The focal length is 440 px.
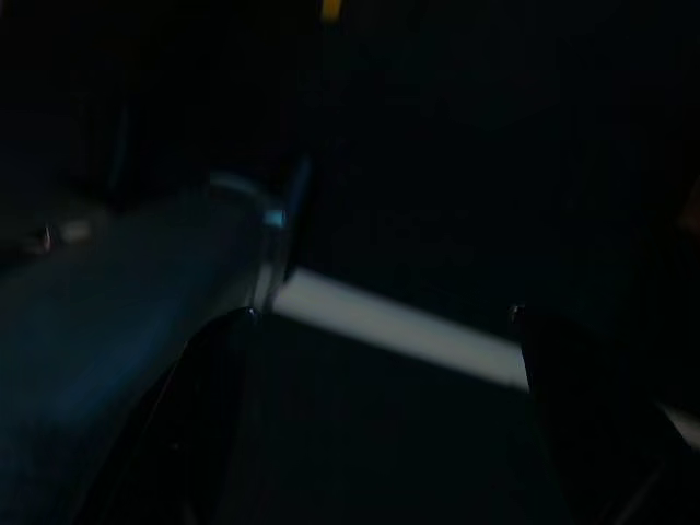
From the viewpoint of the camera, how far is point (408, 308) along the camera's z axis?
1.930 ft

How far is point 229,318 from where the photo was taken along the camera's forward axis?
0.099 meters

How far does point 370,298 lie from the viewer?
1.918 ft

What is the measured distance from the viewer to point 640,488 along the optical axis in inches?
2.50

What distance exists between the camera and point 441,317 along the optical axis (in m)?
0.590

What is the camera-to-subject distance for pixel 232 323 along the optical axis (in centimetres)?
9.7

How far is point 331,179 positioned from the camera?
571mm

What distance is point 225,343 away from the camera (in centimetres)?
9.0
